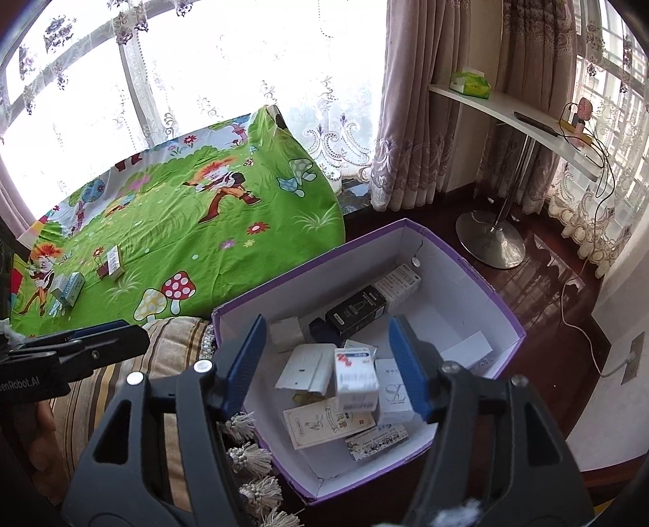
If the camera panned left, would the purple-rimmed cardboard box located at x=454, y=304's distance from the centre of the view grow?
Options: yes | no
yes
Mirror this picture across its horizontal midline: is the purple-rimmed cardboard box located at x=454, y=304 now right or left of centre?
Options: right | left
right
